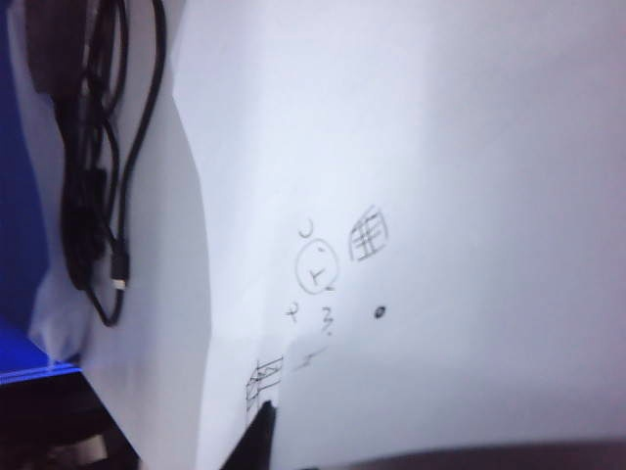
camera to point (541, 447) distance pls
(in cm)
7 cm

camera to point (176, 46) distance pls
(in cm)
21 cm

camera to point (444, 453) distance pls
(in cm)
9 cm

